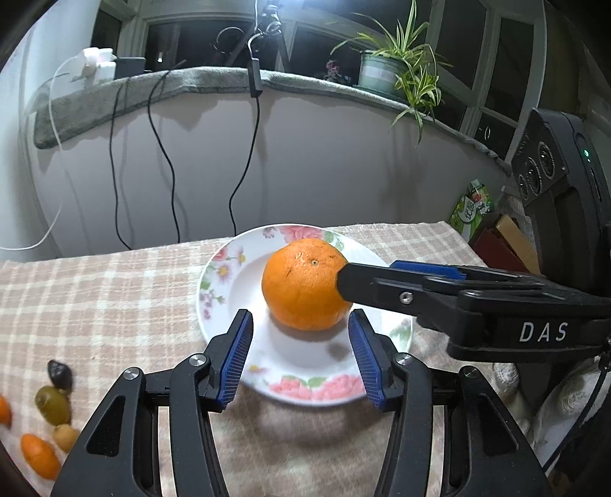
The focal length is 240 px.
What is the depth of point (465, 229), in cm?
67.5
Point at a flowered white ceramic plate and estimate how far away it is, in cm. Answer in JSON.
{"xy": [293, 366], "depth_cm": 15.6}
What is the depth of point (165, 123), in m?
0.282
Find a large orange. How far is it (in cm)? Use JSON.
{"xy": [300, 275], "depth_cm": 15.6}
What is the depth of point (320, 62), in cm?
83.0
